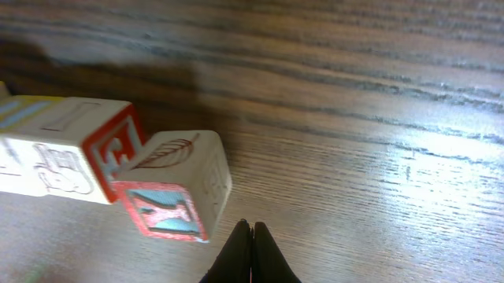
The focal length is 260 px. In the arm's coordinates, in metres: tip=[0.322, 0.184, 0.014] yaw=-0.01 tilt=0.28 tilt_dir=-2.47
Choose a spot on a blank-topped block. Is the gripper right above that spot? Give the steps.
Blank-topped block: pixel (172, 185)
Going straight down, the gripper lands at: (261, 190)
Offset right in the picture ~ -0.023 m
Offset up in the picture ~ 0.027 m
Picture right, in the arm's axes = (cos(yaw), sin(yaw)) = (cos(-0.01), sin(-0.01)) = (1.000, -0.010)
Picture up, in the arm's axes = (-sin(yaw), cos(yaw)) = (0.010, 1.000)
Move = offset right * picture right + offset up * picture up = -0.023 * (1.000, -0.010) + 0.027 * (0.010, 1.000) = (-0.023, 0.027) m
Target = tip + move = (0.322, 0.184) + (-0.023, 0.027) = (0.299, 0.211) m
Distance to move = sqrt((-0.023)**2 + 0.027**2) = 0.035 m
Lined up (within 0.02 m)? 0.035 >= 0.02, so no
